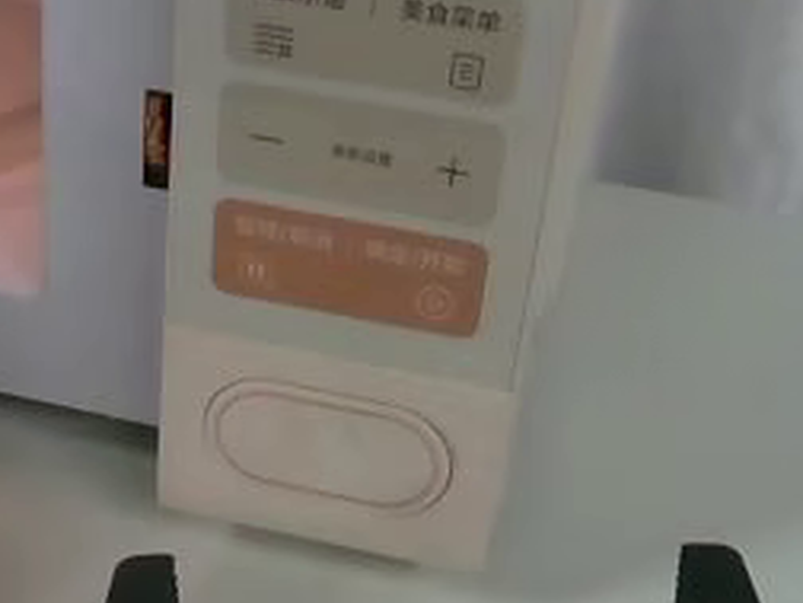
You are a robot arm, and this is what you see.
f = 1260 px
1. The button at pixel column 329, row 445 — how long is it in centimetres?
5.7
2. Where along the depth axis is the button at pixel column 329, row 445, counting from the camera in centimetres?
28.6
